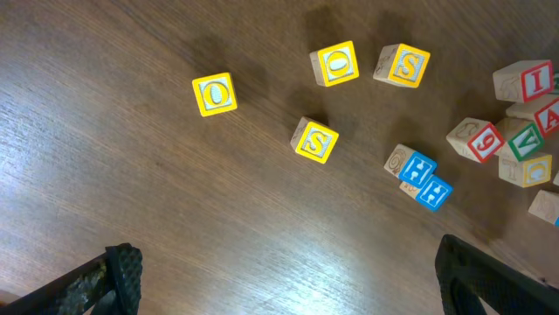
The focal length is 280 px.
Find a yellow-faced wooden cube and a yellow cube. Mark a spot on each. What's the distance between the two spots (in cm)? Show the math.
Yellow-faced wooden cube: at (315, 138), depth ≈ 25.0 cm
Yellow cube: at (214, 91), depth ≈ 22.9 cm
Gap across the image ≈ 9.2 cm
Depth gap = 25.0 - 22.9 = 2.1 cm
Distance = sqrt(gap across the image^2 + depth gap^2) = sqrt(9.2^2 + 2.1^2) = 9.4 cm
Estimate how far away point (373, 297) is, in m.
0.352
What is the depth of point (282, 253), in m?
0.317
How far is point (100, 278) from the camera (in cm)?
7.4
